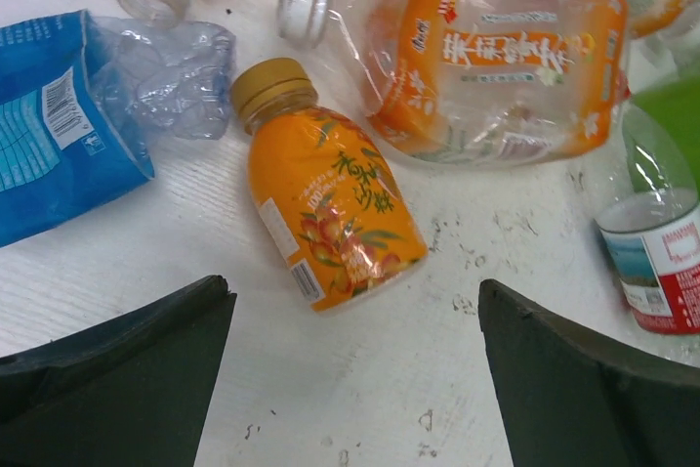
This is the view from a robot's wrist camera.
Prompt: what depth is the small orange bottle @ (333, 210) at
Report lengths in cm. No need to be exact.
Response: 18 cm

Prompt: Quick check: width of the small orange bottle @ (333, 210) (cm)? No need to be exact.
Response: 6 cm

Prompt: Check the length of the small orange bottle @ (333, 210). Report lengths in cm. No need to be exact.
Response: 11 cm

